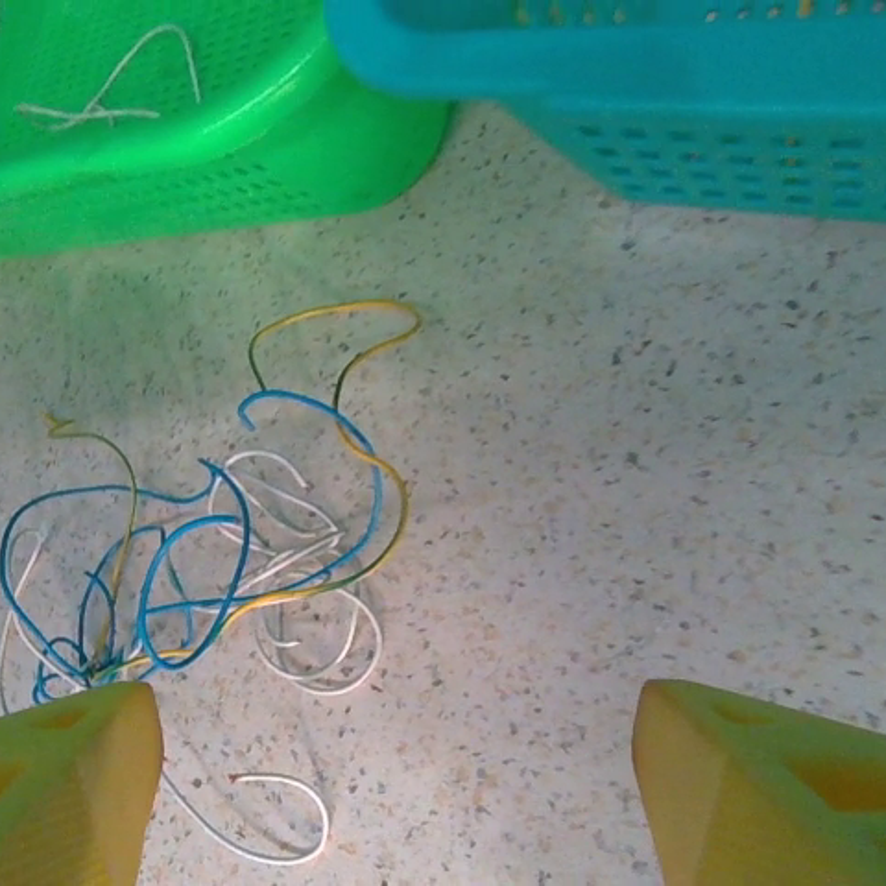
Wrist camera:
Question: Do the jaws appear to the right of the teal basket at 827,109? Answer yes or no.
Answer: No.

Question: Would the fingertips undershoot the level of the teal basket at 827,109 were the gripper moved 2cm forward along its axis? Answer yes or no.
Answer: Yes.

